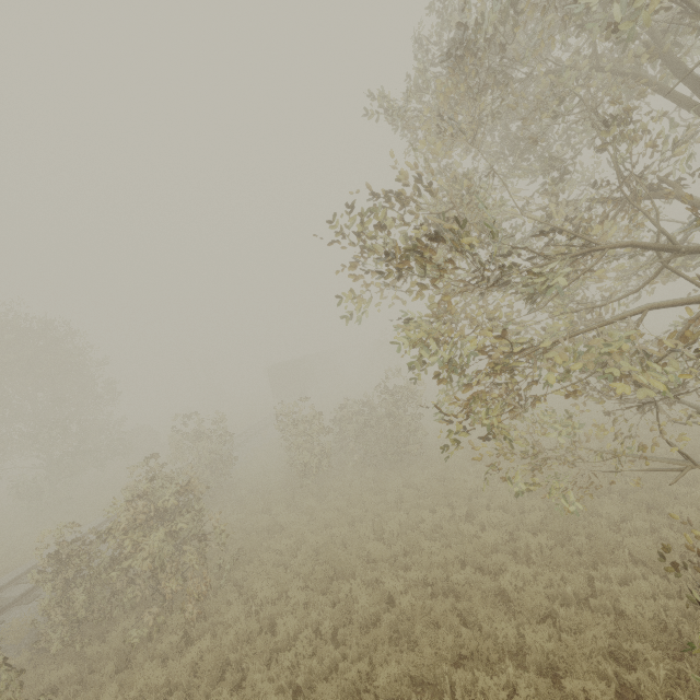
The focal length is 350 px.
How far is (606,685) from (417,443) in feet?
36.0

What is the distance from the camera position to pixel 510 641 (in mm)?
6953

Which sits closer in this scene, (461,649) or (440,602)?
(461,649)

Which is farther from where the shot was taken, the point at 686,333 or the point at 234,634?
the point at 234,634

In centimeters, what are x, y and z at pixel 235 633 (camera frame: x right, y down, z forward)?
(-285, 708, 873)

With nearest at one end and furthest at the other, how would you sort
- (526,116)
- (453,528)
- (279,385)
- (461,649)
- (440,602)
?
1. (526,116)
2. (461,649)
3. (440,602)
4. (453,528)
5. (279,385)

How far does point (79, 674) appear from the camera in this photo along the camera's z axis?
830 centimetres

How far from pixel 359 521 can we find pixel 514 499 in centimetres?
559

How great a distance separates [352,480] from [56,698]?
10.8 metres

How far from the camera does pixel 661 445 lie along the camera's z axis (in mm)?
12961

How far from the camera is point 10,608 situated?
10.6m

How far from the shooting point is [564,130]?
801 cm

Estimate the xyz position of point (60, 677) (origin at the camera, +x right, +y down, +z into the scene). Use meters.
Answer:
(-6.79, 7.69, 8.22)

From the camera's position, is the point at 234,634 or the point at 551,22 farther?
the point at 234,634

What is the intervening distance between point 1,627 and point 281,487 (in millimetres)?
10115

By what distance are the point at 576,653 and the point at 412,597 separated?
11.2ft

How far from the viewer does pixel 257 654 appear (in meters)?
7.62

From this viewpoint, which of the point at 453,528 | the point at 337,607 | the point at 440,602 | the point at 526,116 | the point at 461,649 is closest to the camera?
the point at 526,116

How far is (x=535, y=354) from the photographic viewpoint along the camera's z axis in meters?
5.42

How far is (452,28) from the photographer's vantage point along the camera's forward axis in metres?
7.92

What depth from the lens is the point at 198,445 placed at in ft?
55.6

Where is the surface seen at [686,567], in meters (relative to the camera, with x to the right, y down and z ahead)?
(4.83, 3.12, 5.03)
